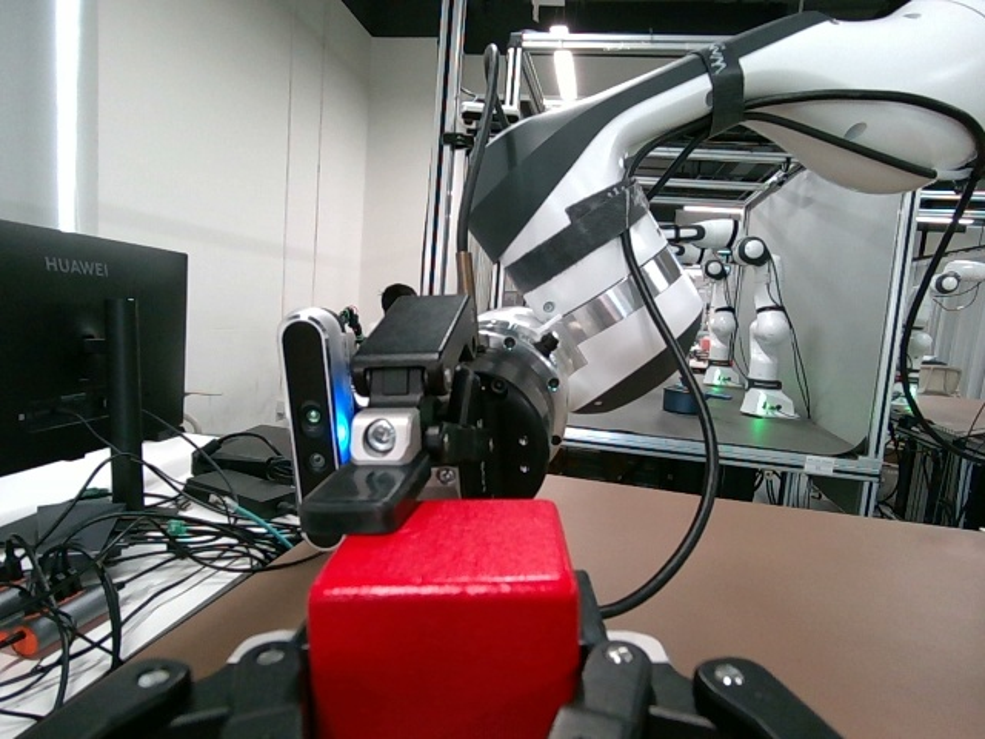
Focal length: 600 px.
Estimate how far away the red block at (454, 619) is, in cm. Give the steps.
Physical size ≈ 4.8 cm
Edges: (310, 619), (577, 619)
Apparent size = 577 - 310 = 267 px
Distance from the camera = focal length · physical size / apparent size = 600 · 4.8 / 267 = 10.8 cm
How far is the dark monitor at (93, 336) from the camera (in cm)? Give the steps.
Physical size ≈ 31.4 cm
Edges: (93, 237), (93, 450)
Apparent size = 450 - 237 = 213 px
Distance from the camera = focal length · physical size / apparent size = 600 · 31.4 / 213 = 88.5 cm
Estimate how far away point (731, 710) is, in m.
0.10
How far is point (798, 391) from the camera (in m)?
2.42
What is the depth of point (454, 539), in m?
0.12
